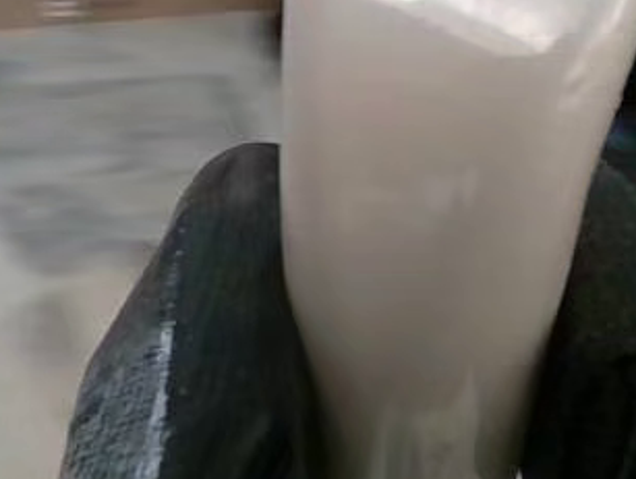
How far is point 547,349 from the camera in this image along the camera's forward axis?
6.6cm

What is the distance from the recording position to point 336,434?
0.221 feet

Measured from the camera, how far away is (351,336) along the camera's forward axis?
0.063 m

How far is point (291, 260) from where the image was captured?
6.4 cm

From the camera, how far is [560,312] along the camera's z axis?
65 mm

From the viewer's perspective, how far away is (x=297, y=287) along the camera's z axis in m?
0.064
